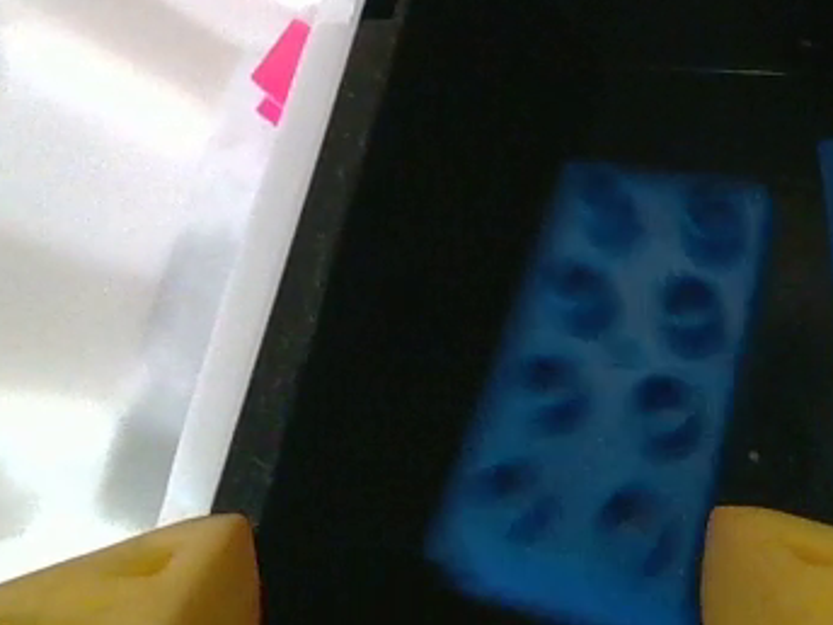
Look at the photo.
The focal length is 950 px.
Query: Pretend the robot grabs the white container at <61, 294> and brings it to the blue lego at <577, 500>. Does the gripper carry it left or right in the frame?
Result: Right.
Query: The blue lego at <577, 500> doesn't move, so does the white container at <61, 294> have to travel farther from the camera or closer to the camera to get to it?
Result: Closer.
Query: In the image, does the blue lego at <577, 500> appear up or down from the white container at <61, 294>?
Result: Down.
